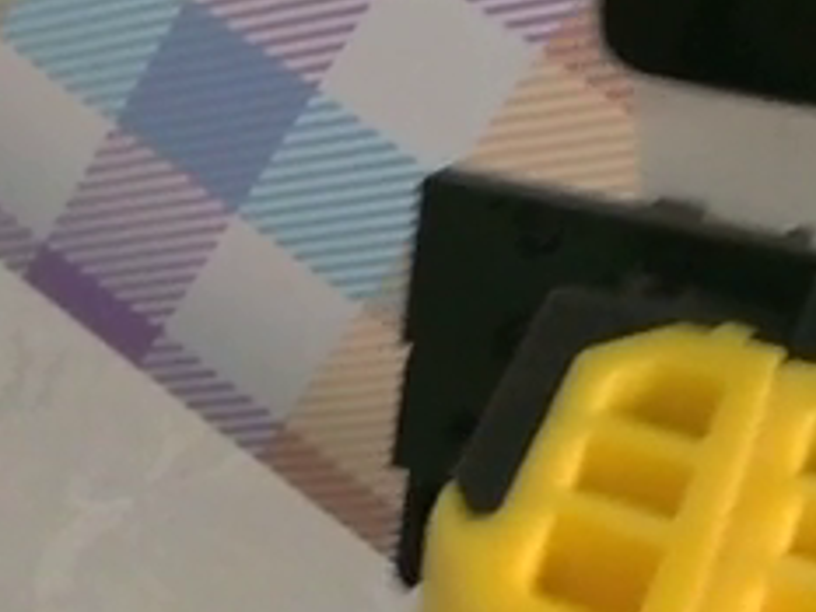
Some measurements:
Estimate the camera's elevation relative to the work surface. 15.5 in
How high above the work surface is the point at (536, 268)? 13.3 in
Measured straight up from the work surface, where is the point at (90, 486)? 0.0 in
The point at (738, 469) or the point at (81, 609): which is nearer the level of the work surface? the point at (81, 609)
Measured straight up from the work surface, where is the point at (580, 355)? 13.5 in
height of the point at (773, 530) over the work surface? 13.6 in
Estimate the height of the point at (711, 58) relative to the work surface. 14.6 in
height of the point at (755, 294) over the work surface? 13.9 in
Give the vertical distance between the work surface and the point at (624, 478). 13.4 in
